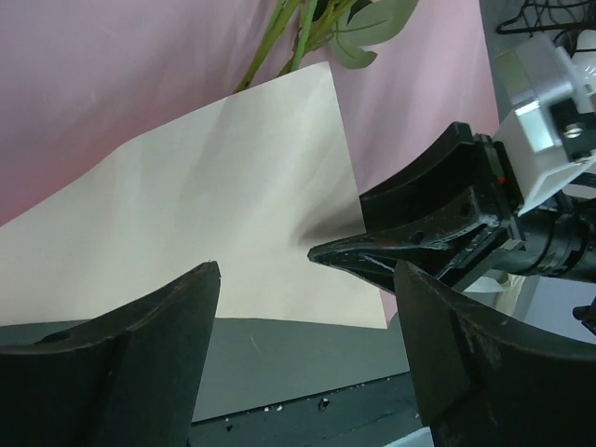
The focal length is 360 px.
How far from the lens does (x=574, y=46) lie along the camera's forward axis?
0.523m

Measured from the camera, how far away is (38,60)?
7.15 inches

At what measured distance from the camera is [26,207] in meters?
0.196

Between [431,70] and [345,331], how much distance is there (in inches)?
11.45

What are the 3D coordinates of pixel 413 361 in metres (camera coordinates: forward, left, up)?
(0.121, -0.037, -0.046)

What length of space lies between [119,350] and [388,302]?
401 mm

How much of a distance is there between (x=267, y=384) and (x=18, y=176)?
26.8cm

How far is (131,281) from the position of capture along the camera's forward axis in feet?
0.794

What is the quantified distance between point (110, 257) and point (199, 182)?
0.244ft

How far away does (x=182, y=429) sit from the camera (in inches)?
4.18

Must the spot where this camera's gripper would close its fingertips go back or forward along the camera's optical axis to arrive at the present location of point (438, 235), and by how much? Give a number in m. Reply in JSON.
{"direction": "forward", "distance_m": 0.049}

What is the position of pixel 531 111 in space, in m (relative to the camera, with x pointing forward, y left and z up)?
(0.151, -0.096, 0.047)

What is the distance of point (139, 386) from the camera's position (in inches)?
3.12

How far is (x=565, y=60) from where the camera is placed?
0.151m

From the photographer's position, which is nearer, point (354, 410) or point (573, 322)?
point (354, 410)

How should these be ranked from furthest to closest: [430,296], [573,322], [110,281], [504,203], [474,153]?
[573,322] > [110,281] > [474,153] > [504,203] > [430,296]

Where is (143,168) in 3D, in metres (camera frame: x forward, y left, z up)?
(0.227, 0.100, 0.035)

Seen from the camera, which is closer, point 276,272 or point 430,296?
point 430,296

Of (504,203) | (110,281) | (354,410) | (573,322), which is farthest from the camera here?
(573,322)

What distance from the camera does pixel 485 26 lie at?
15.99 inches

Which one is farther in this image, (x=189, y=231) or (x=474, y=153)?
(x=189, y=231)

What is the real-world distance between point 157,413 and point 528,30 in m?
0.546

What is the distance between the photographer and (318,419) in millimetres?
415

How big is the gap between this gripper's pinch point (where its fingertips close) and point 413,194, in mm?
124

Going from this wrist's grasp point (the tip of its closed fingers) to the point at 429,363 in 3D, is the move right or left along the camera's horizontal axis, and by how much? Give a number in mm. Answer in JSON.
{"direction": "right", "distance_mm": 36}

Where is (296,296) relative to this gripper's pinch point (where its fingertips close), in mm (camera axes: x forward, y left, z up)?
(186, 7, -48)

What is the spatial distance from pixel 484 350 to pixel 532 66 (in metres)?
0.140
